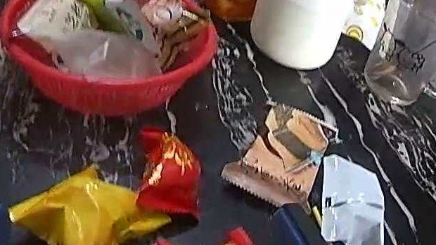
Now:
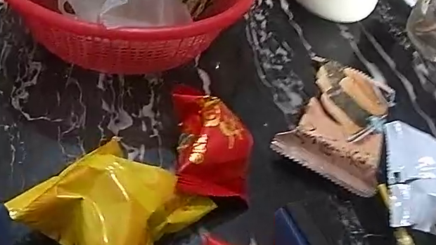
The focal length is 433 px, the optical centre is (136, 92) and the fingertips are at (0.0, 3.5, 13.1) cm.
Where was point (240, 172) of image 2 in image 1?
[190, 194]
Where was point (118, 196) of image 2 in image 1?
[90, 206]
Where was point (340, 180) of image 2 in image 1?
[278, 202]
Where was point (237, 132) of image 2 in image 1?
[188, 162]
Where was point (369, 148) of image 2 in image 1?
[305, 177]
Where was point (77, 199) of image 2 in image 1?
[60, 207]
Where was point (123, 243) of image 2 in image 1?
[93, 241]
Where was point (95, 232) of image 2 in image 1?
[72, 231]
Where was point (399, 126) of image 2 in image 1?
[336, 159]
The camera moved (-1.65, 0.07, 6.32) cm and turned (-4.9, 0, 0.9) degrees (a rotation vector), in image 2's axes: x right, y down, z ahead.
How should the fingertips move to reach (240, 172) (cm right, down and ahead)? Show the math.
In image 1: (190, 194)
Lens distortion: small
With the camera's turn undone = (190, 194) rotated by (4.9, 0, -0.9) degrees = (190, 155)
Shift in x = 190 - 240 = -50 px
Pixels from centre = 190 - 136 = 54 px
Depth = (focal length * move right - pixels from centre * move ahead) / shift = (433 * (-1.65) - 54 * 6.32) / (-50) = (-714.45 - 341.28) / (-50) = -1055.73 / (-50) = 21.1 cm
Right of the camera ≈ 5.3 cm
Down from the camera ≈ 4.0 cm
From the fingertips = (right, down, depth) - fingertips = (5.3, 4.0, 21.1) - (0.0, 3.5, 13.1) = (5.3, 0.5, 8.0) cm
Would closing now pinch that exact spot? no
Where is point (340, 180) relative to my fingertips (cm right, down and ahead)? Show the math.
In image 1: (278, 202)
Lens distortion: too large to triangulate
Depth by eye ≈ 22.5 cm
Right of the camera ≈ 11.7 cm
Down from the camera ≈ 5.0 cm
From the fingertips = (right, down, depth) - fingertips = (11.7, 5.0, 22.5) - (0.0, 3.5, 13.1) = (11.7, 1.5, 9.4) cm
Would closing now pinch that exact spot? no
